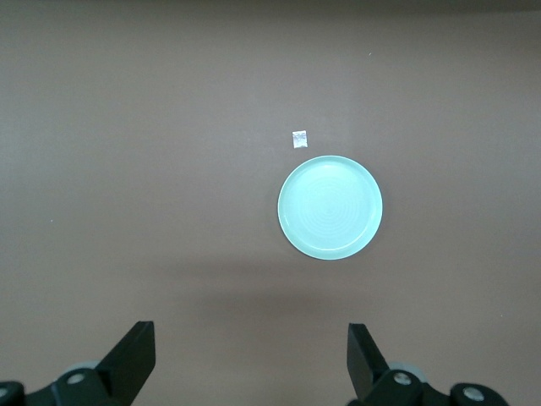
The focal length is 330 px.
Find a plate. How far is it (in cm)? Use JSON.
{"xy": [330, 200], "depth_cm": 58.8}
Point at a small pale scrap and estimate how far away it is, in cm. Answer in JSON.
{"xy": [299, 135], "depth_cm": 58.4}
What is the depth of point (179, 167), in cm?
58.9
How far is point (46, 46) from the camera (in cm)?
57.6
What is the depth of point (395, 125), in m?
0.581
